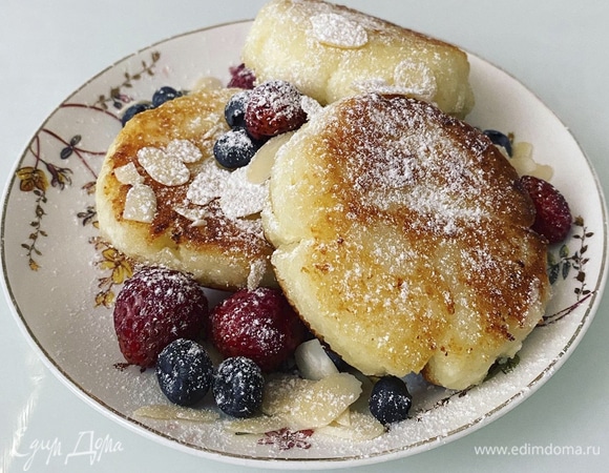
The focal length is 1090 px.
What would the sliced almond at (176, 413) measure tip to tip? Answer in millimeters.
about 19 millimeters
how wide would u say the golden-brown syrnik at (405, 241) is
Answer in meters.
about 0.072 meters
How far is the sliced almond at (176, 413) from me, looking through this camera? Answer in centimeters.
about 24.7 centimeters
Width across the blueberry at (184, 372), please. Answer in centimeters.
about 1.3 centimeters
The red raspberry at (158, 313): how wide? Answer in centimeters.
about 2.0 centimeters
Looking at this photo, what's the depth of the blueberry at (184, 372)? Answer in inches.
about 9.8 inches
